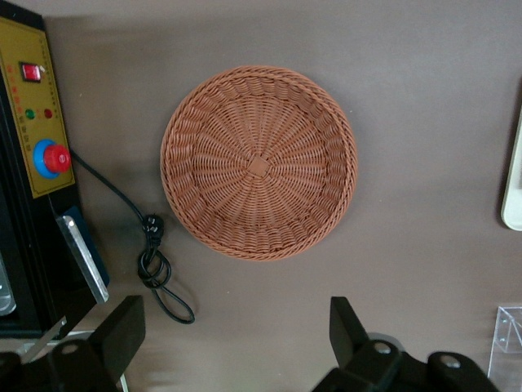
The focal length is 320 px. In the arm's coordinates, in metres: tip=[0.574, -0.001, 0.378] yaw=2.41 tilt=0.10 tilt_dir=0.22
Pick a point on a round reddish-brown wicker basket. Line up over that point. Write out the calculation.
Round reddish-brown wicker basket: at (259, 163)
Spot straight below the gripper: (267, 177)
Gap right in the image ≈ -0.012 m
Gap up in the image ≈ 0.023 m
Image right, in the arm's axes = (cos(yaw), sin(yaw)) = (cos(2.41), sin(2.41)) = (-0.744, 0.668)
Image up, in the arm's axes = (-sin(yaw), cos(yaw)) = (-0.668, -0.744)
Move = gap right · image right + gap up · image up = -0.012 · (-0.744, 0.668) + 0.023 · (-0.668, -0.744) = (-0.006, -0.025) m
Target = tip + move = (0.574, -0.001) + (-0.006, -0.025) = (0.568, -0.026) m
Length of the move = √((-0.006)² + (-0.025)²) = 0.026 m
Already lined up (within 0.02 m)? 0.026 ≥ 0.02, so no
